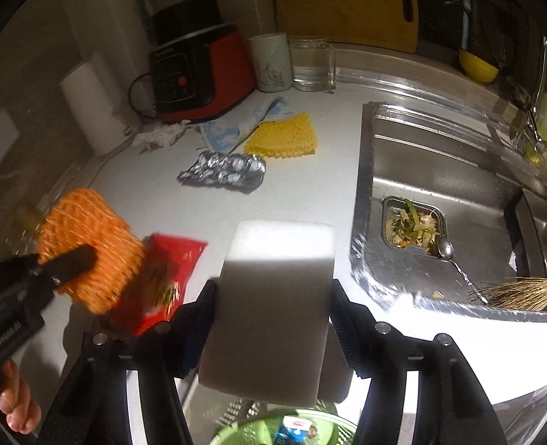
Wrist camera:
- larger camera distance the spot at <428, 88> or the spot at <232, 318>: the spot at <428, 88>
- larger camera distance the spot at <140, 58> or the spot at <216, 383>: the spot at <140, 58>
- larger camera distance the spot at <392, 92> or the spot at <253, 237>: the spot at <392, 92>
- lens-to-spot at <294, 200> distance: 0.250 meters
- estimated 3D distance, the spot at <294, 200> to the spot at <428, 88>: 0.473 meters
